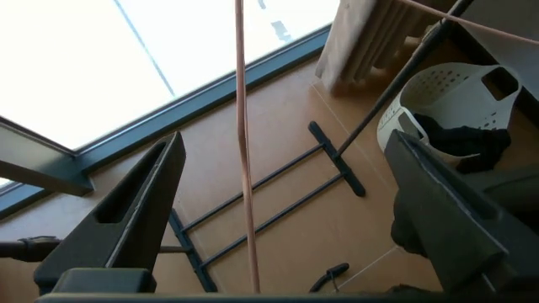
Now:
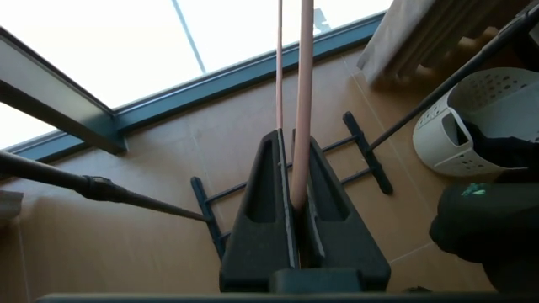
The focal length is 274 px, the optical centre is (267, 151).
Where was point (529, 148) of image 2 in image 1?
[479, 135]
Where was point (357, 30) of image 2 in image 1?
[312, 41]
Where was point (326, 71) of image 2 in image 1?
[286, 83]
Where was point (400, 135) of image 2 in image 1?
[365, 137]
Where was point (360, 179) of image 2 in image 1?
[333, 185]
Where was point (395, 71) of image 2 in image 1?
[351, 75]
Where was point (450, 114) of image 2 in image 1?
[403, 113]
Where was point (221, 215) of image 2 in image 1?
[199, 243]
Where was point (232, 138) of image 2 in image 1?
[201, 162]
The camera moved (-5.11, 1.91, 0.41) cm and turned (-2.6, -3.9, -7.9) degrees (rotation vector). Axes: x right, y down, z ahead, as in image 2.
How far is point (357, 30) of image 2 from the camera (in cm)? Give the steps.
In image 1: (312, 41)
Lens distortion: small
With the camera's turn undone = (312, 41) rotated by (2.6, 3.9, 7.9) degrees = (349, 33)
Parallax in x = 349 - 357 = -8 px, too small to triangulate
Estimated depth ~ 138.6 cm
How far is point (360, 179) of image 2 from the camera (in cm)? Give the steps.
In image 1: (333, 185)
Lens distortion: small
With the camera's turn undone = (333, 185) rotated by (2.6, 3.9, 7.9) degrees = (348, 183)
Parallax in x = 348 - 360 = -12 px
Pixels from centre = 348 - 267 = 81 px
Depth = (focal length * move right - pixels from centre * move ahead) / parallax = (274 * (-5.11) - 81 * 0.41) / (-12) = (-1400.14 - 33.21) / (-12) = -1433.35 / (-12) = 119.4 cm
